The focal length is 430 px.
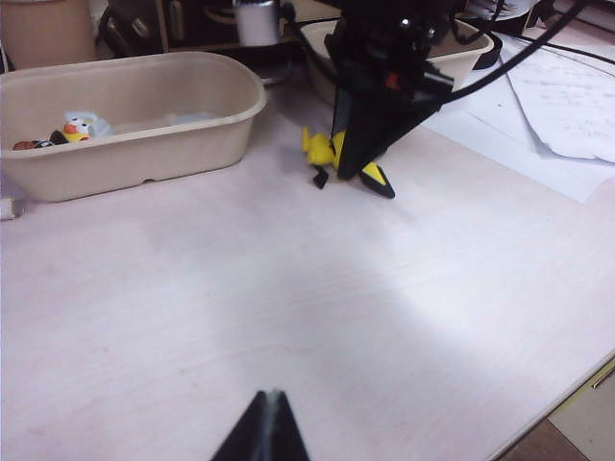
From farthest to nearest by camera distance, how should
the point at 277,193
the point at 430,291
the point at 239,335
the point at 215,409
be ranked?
the point at 277,193 > the point at 430,291 > the point at 239,335 > the point at 215,409

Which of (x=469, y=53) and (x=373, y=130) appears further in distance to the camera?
(x=469, y=53)

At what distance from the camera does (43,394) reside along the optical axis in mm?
191

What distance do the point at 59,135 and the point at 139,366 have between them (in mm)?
176

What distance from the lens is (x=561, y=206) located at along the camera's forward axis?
1.037ft

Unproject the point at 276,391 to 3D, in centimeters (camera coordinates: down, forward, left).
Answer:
(7.3, 19.9, 1.8)

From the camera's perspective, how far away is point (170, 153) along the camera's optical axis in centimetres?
28.1

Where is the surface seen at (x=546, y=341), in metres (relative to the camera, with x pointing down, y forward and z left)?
(0.058, 0.230, -0.121)

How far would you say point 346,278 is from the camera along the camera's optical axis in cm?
25.2

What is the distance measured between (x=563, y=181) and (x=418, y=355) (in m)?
0.213

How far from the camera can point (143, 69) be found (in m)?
0.329

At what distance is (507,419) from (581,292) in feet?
0.341

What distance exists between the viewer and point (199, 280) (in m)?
0.243

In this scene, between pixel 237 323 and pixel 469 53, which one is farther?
pixel 469 53

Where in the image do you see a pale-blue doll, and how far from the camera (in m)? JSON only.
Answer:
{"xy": [101, 127], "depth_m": 0.295}

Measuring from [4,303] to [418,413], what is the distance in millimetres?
211

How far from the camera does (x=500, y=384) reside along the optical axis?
21.0 cm

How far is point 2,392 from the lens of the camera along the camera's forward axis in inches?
7.47
